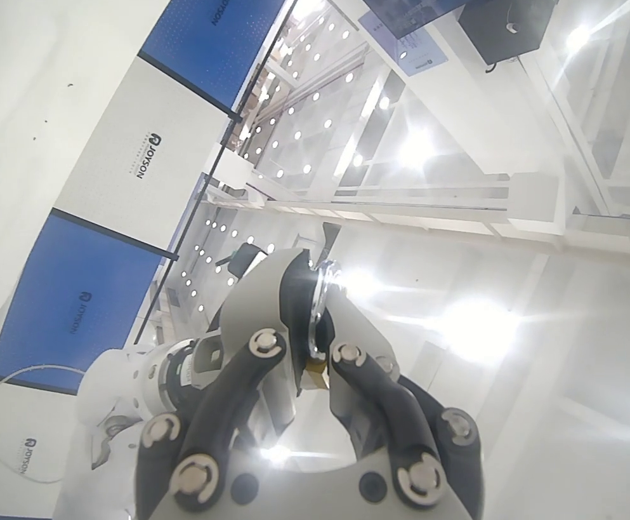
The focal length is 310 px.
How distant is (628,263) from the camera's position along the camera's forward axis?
356.5 centimetres

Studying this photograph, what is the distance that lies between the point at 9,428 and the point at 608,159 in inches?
263.76

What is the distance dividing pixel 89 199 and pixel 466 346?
4.840m

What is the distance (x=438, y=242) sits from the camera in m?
4.827

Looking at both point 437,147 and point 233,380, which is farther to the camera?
point 437,147

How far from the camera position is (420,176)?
4.677m

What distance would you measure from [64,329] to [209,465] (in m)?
3.234

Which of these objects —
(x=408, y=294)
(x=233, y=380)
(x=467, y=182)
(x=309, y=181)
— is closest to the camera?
(x=233, y=380)

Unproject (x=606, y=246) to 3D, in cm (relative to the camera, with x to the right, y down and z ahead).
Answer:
(368.7, -18.8, 361.9)

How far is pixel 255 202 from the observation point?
6.169 m

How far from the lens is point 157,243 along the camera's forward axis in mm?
2649

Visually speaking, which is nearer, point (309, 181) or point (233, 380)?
point (233, 380)

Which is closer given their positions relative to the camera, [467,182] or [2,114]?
[2,114]

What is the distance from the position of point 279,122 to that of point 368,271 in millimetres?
3608

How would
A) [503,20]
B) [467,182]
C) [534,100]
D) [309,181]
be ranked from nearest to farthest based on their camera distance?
[503,20] → [534,100] → [467,182] → [309,181]

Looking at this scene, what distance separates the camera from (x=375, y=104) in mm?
5008

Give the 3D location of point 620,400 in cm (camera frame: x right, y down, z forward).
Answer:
(343.8, 156.9, 304.2)

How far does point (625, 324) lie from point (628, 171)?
1.801 meters

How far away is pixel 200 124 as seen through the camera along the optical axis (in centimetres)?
262.2

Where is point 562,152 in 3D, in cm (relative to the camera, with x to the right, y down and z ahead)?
(287.9, -126.2, 343.9)

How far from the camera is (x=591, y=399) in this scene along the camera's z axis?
10.644 ft

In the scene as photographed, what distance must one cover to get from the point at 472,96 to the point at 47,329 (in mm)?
4479

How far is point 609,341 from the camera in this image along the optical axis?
11.048ft
